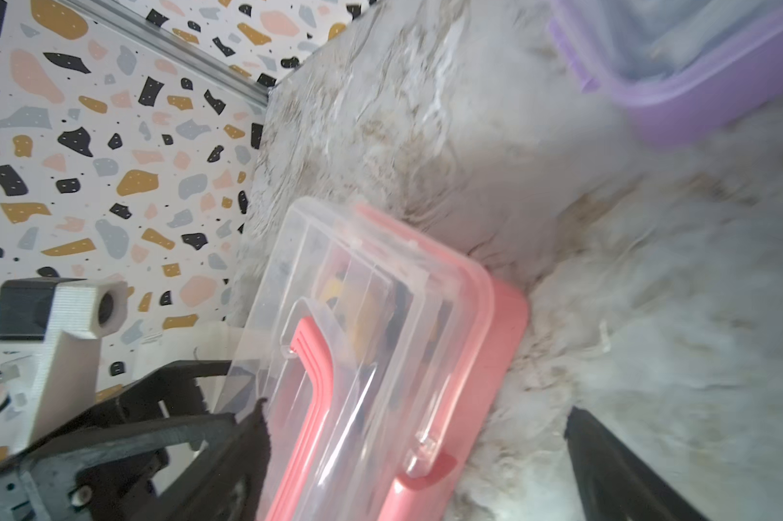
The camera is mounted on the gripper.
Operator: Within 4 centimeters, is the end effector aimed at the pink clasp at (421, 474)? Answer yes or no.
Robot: No
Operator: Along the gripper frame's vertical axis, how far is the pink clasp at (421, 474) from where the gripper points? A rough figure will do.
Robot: 9 centimeters down
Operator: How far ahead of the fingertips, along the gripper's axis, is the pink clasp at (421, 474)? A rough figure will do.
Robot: About 4 centimeters
